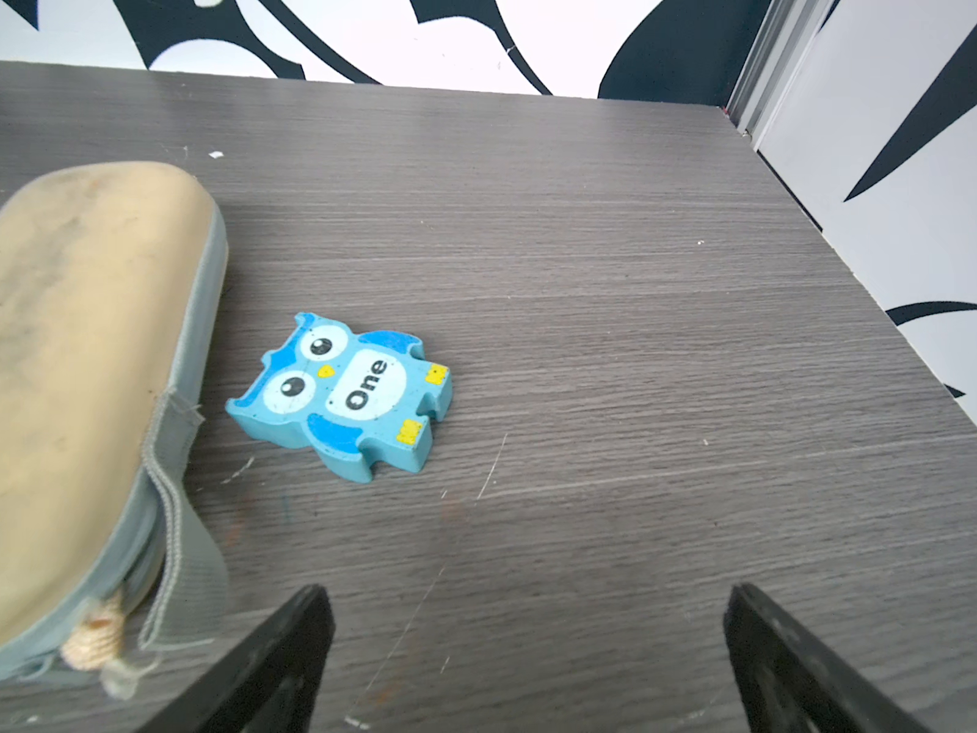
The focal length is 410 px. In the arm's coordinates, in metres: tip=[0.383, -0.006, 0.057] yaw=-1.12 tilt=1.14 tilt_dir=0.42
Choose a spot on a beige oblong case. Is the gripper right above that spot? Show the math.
Beige oblong case: pixel (99, 255)
Going straight down, the gripper lands at: (516, 637)
Gap right in the image ~ -0.147 m
Gap up in the image ~ 0.100 m
Image right, in the arm's axes = (cos(yaw), sin(yaw)) = (cos(-1.12), sin(-1.12)) = (0.436, -0.900)
Image up, in the arm's axes = (-sin(yaw), cos(yaw)) = (0.900, 0.436)
Move = gap right * image right + gap up * image up = -0.147 * (0.436, -0.900) + 0.100 * (0.900, 0.436) = (0.026, 0.176) m
New position = tip + move = (0.383, -0.006) + (0.026, 0.176) = (0.409, 0.170) m
Length of the move = sqrt(0.026**2 + 0.176**2) = 0.178 m
Lined up (within 0.02 m)? 0.178 >= 0.02, so no
